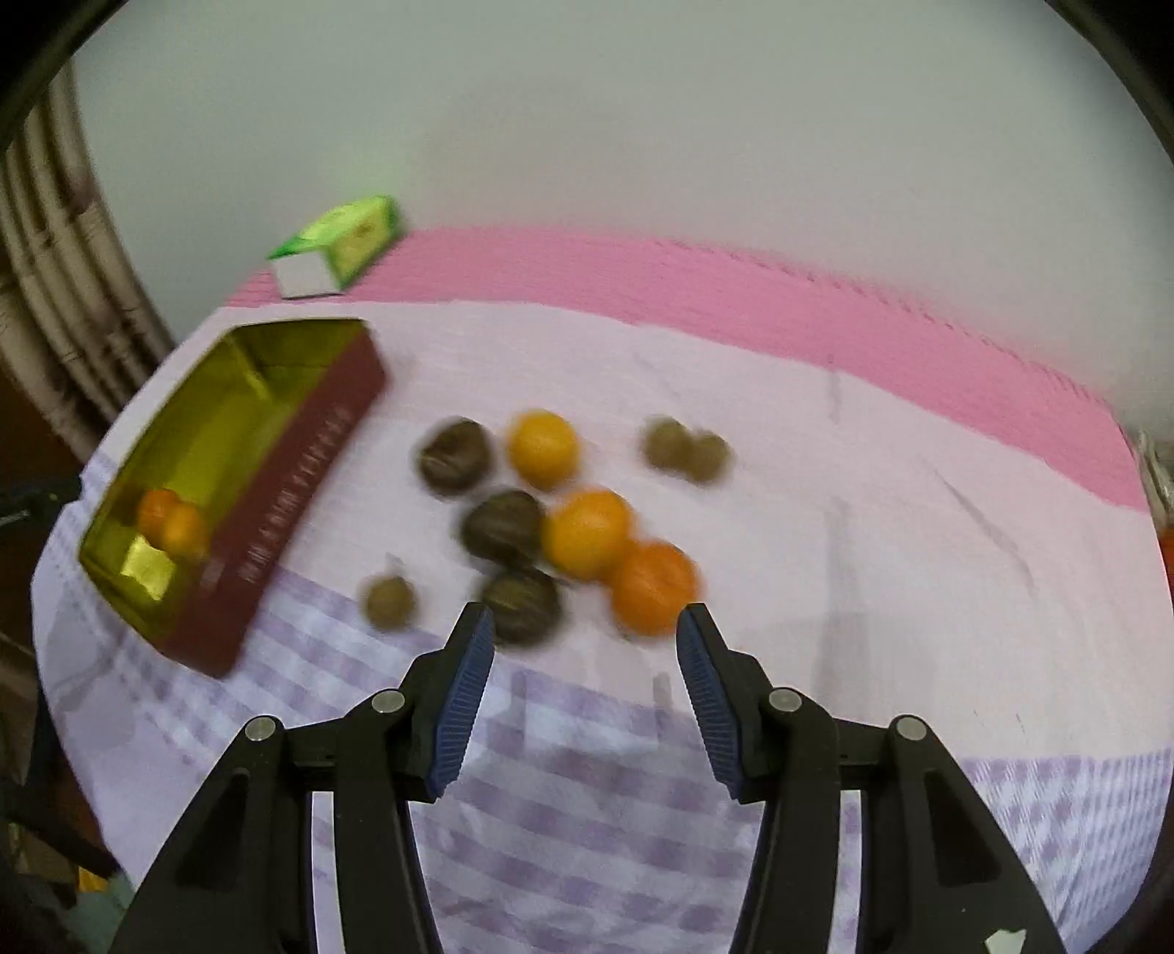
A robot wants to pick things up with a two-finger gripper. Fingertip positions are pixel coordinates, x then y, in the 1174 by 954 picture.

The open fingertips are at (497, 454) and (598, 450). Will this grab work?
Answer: Yes

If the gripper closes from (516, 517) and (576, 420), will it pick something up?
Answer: No

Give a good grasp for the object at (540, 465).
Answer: [[490, 473], [602, 454]]

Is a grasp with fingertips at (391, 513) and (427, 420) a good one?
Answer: No

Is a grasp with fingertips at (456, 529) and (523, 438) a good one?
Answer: No

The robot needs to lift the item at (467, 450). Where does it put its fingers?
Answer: [[418, 507], [494, 423]]

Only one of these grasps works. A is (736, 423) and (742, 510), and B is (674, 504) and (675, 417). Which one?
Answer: B

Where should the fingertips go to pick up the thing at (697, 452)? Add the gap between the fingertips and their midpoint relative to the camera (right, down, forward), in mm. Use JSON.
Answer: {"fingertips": [[673, 511], [705, 419]], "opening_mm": 67, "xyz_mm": [57, -19, 233]}

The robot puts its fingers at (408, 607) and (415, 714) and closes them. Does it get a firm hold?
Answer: No

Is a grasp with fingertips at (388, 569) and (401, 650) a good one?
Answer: Yes

